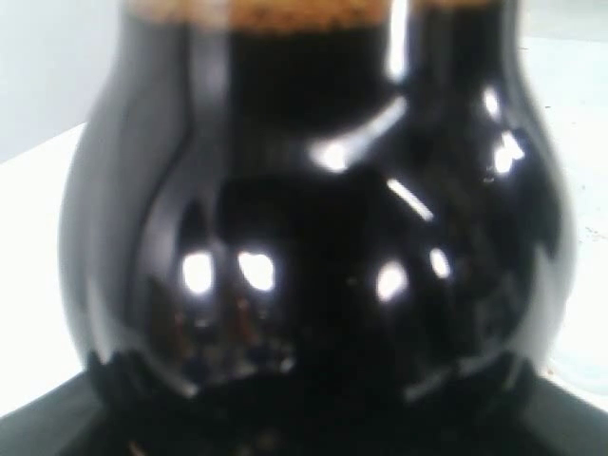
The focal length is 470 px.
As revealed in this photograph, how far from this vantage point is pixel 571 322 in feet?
0.806

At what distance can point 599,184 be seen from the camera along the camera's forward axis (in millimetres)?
337

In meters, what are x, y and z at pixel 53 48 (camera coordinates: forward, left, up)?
(0.442, 0.232, 0.148)

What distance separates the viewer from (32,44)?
0.428m

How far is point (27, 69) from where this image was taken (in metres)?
0.433

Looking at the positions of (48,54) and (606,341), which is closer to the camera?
(606,341)

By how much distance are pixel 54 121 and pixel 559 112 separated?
0.482 m

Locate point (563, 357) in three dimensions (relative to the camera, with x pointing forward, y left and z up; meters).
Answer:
(0.227, -0.125, -0.072)

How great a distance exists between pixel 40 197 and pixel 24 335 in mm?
158

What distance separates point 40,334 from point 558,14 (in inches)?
28.99

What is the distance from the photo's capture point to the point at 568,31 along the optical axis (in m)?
0.605

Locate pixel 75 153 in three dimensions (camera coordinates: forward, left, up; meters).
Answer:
(0.453, 0.218, 0.052)

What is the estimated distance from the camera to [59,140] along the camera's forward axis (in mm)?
470

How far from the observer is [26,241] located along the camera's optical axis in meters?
0.343

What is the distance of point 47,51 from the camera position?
17.27 inches

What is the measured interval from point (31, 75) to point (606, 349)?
0.489m

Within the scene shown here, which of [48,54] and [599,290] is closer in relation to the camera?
[599,290]

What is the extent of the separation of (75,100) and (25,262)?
21.3 cm

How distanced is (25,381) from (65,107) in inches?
12.12

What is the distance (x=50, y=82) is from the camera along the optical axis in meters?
0.452
